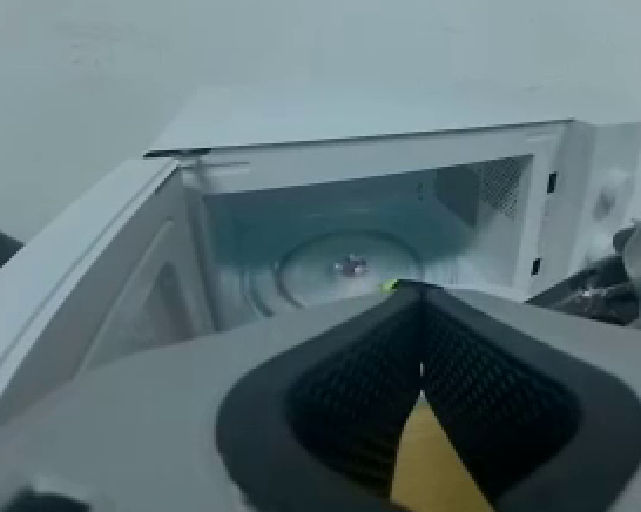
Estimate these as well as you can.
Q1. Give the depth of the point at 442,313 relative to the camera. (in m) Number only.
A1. 0.098

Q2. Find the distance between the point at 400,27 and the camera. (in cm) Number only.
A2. 47.4

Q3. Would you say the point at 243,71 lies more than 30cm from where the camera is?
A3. Yes

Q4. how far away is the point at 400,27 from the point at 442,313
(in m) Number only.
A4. 0.539

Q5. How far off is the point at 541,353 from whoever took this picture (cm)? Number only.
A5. 7.2

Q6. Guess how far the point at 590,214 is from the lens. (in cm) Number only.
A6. 29.4

